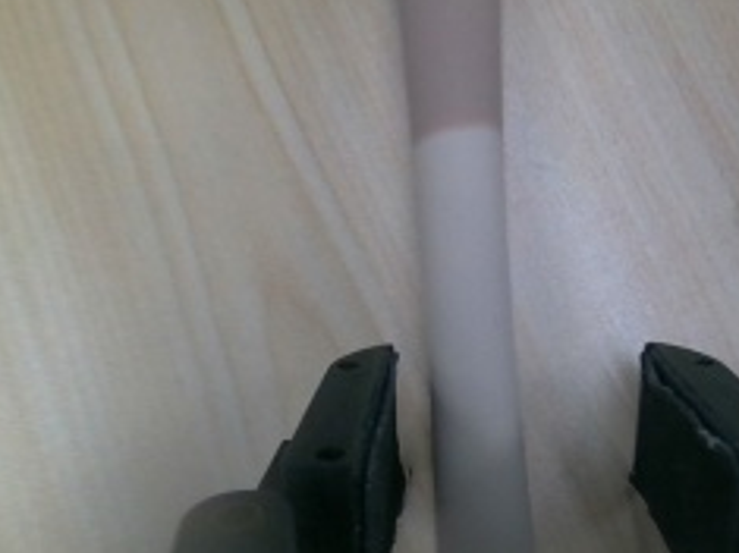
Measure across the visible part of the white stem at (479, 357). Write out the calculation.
True size ~ 1.4 cm
Opposite edges: (430, 360), (515, 355)
Apparent size = sqrt((515 - 430)**2 + (360 - 355)**2) = 85 px
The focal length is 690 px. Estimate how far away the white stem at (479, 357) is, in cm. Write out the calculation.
Depth = focal length * true size / apparent size = 690 * 1.4 / 85 = 11.4 cm
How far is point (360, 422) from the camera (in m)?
0.076
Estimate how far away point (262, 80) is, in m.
0.125
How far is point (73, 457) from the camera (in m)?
0.116
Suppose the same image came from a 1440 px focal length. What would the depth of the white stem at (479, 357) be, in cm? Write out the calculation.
Depth = focal length * true size / apparent size = 1440 * 1.4 / 85 = 23.7 cm
